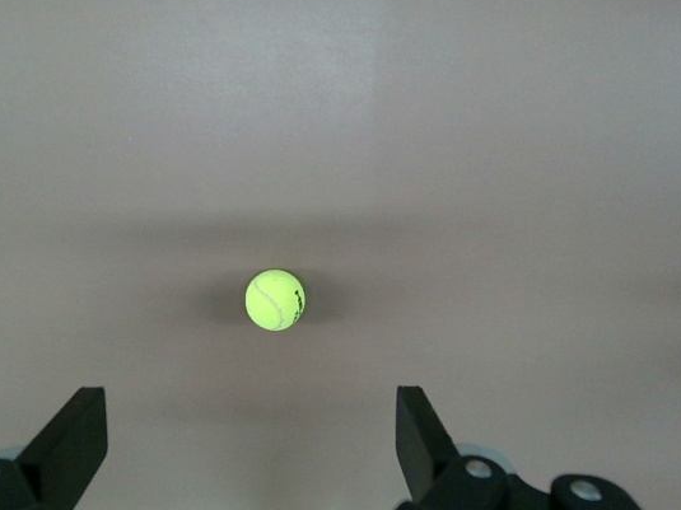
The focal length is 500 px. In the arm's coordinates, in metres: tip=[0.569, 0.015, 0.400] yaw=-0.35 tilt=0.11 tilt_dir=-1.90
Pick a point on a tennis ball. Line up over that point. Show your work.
Tennis ball: at (275, 296)
Where the gripper would land: (273, 196)
Offset right in the picture ≈ 0.001 m
Offset up in the picture ≈ -0.096 m
Picture right, in the arm's axes = (cos(yaw), sin(yaw)) = (cos(-0.35), sin(-0.35)) = (0.939, -0.343)
Picture up, in the arm's axes = (-sin(yaw), cos(yaw)) = (0.343, 0.939)
Move = offset right × picture right + offset up × picture up = 0.001 × (0.939, -0.343) + (-0.096) × (0.343, 0.939) = (-0.032, -0.090) m
Goal = tip + move = (0.569, 0.015) + (-0.032, -0.090) = (0.537, -0.075) m
Distance to move = √((-0.032)² + (-0.090)²) = 0.096 m
Lined up before the move (within 0.02 m)? 0.096 ≥ 0.02, so no
